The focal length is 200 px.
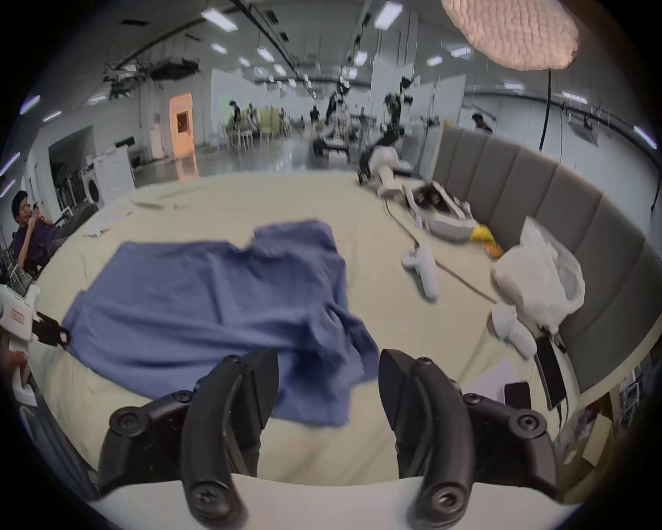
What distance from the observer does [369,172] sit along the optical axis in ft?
2.431

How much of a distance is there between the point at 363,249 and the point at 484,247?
1.272 feet

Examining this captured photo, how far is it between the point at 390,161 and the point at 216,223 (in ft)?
2.046

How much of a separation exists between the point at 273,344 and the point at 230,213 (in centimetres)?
43.1

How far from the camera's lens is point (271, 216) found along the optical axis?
0.489 m

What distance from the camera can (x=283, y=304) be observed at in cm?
27.5

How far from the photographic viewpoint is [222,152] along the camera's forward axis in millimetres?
3976

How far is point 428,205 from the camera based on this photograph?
0.619 metres

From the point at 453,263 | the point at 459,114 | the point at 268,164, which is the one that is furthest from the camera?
the point at 268,164

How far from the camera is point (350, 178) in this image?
0.825 metres

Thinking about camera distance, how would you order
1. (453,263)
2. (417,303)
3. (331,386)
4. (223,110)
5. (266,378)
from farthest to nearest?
(223,110) → (453,263) → (417,303) → (331,386) → (266,378)

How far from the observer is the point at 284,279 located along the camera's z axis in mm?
304

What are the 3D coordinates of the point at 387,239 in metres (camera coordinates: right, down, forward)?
(0.134, -0.062, 0.451)

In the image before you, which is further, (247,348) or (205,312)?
(205,312)

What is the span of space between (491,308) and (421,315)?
17.8cm

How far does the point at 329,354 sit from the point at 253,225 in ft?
1.231

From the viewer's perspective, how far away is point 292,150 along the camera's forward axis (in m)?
3.889

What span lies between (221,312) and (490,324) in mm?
461

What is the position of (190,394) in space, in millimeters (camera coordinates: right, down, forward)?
(-59, 53, 55)

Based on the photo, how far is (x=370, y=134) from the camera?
3.333 m

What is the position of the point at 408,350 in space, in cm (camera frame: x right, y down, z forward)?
(10.7, 11.9, 24.4)

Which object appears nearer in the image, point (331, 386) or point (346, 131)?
point (331, 386)
